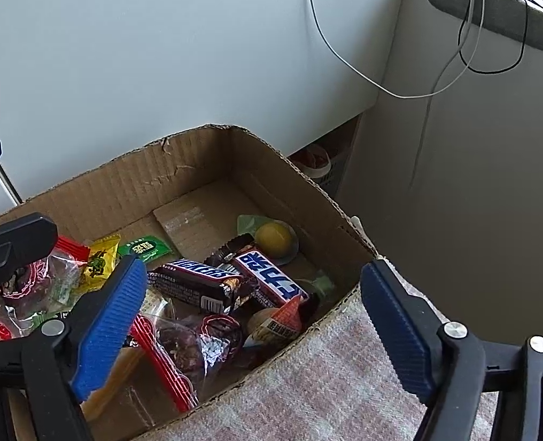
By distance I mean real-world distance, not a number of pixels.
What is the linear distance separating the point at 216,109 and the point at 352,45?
0.252 metres

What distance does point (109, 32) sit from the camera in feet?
0.654

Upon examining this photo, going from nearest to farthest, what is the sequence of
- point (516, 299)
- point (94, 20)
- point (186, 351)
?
point (186, 351) → point (94, 20) → point (516, 299)

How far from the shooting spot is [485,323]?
64.0 cm

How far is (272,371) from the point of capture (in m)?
0.203

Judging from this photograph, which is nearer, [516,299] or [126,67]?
[126,67]

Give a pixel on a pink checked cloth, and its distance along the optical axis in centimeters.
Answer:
(303,415), 18.5 centimeters

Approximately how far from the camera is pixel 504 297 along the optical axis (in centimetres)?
57.0

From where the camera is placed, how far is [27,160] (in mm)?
215

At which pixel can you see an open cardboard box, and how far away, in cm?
[164, 174], 25.4 cm

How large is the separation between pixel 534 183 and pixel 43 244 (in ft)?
2.066

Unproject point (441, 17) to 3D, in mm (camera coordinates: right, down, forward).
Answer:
(289, -319, 412)

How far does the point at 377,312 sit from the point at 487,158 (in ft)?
1.746

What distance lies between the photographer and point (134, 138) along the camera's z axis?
288mm

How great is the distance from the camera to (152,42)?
0.232m

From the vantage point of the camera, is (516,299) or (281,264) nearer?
(281,264)

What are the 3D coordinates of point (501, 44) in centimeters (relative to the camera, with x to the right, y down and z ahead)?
(36.7, -25.4, 36.3)

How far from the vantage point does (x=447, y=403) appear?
0.054 metres

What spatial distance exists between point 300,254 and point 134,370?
0.484 ft
